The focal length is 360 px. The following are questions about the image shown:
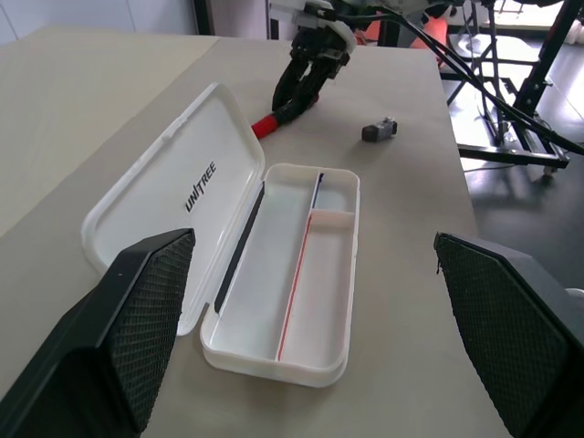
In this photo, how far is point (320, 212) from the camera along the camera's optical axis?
0.295 meters

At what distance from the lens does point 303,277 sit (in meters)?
0.255

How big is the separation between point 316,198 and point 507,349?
0.842 feet

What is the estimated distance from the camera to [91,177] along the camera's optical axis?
0.375 m

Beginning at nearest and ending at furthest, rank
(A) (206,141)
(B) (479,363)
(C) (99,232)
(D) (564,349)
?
(D) (564,349) < (B) (479,363) < (C) (99,232) < (A) (206,141)

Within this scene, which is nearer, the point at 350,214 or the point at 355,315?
the point at 355,315

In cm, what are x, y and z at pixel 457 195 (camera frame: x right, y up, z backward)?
(15.2, 2.3, -32.8)

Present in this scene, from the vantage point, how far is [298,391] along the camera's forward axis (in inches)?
7.98

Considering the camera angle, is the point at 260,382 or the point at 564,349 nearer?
the point at 564,349

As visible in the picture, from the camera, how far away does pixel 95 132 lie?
0.448 meters

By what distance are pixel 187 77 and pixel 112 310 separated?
591mm

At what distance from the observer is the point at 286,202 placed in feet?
1.023

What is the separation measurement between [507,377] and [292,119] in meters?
0.400

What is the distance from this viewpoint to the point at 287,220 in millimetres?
296

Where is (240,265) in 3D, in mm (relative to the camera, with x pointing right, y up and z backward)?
(-36, -33, -259)

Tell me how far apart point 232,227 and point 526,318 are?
0.710ft

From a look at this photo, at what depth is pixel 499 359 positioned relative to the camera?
7.2cm

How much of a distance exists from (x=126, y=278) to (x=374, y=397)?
17.4 centimetres

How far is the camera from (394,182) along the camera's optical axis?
0.342 meters

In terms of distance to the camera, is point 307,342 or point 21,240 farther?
point 21,240

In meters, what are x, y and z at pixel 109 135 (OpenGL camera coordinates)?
(-0.223, 0.104, -0.441)

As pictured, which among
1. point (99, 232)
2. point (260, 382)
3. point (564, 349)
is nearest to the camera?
point (564, 349)

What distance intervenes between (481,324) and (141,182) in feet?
0.584
